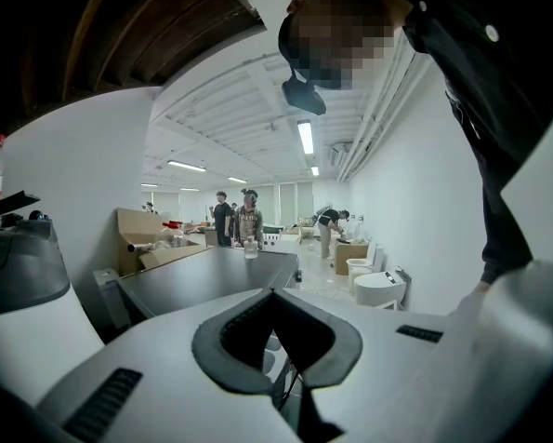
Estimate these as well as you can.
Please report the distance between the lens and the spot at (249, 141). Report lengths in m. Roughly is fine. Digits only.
2.9

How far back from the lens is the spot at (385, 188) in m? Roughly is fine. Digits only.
2.1

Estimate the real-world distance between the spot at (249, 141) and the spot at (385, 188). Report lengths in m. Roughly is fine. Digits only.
2.9

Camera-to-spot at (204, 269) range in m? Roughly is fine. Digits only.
0.5

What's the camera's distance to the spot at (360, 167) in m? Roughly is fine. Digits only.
3.4

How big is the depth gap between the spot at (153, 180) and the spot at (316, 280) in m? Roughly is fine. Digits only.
1.1

